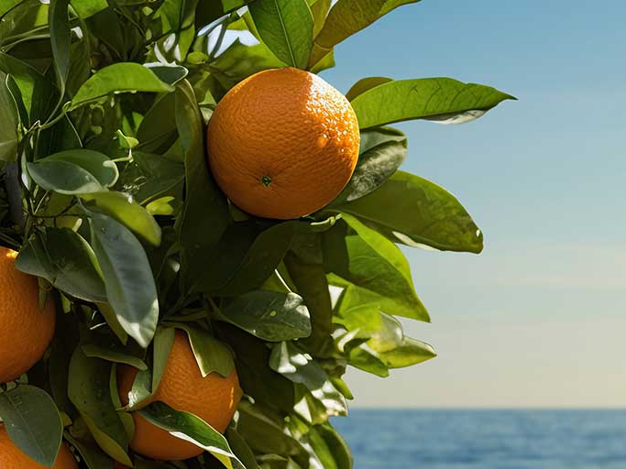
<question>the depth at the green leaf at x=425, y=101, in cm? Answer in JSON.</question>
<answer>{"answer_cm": 72.5}</answer>
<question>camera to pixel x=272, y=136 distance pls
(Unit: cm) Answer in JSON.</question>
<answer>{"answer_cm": 66.3}</answer>
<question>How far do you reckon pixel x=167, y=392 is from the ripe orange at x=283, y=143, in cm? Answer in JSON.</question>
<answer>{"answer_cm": 13.2}</answer>
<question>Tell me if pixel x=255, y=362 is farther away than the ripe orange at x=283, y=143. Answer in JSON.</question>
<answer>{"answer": true}</answer>
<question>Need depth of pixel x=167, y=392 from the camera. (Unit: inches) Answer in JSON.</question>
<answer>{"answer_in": 27.2}</answer>
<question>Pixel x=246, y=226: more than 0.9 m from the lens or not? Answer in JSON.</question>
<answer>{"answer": false}</answer>
